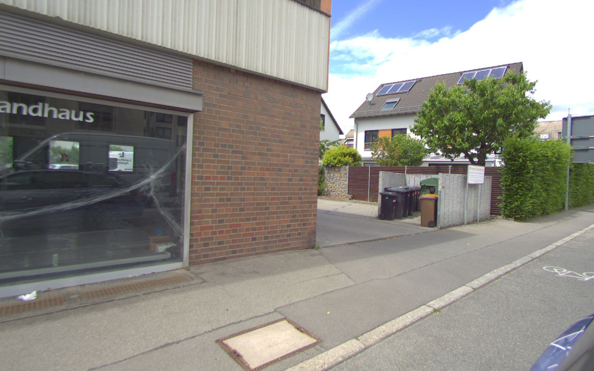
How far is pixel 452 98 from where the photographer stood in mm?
14104

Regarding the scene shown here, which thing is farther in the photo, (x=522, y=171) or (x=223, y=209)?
(x=522, y=171)

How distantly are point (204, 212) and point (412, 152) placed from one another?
18991 millimetres

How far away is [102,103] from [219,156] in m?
1.70

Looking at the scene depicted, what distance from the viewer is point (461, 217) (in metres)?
10.8

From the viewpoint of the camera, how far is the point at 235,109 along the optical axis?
5.33 m

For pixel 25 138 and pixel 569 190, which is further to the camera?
pixel 569 190

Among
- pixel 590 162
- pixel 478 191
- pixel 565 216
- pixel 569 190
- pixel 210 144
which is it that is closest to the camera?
pixel 210 144

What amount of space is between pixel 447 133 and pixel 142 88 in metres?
13.2

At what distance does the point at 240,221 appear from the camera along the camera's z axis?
217 inches

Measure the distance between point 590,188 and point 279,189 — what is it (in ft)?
72.5

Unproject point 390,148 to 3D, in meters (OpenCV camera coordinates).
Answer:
(5.15, -1.97, 18.29)

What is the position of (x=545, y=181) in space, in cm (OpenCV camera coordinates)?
(951, -16, 1284)

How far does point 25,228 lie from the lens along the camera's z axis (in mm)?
6986

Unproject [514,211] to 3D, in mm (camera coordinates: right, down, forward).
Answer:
(7949, 911, 12281)

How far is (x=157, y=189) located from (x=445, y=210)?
857 centimetres

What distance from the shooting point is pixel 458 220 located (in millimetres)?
10747

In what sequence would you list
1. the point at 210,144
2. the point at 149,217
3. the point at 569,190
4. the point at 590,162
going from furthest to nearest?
1. the point at 590,162
2. the point at 569,190
3. the point at 149,217
4. the point at 210,144

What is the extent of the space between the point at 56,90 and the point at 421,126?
14.6 meters

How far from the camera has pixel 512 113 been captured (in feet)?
41.8

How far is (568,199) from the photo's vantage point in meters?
16.4

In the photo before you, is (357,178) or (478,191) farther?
(357,178)

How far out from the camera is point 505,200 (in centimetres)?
1257
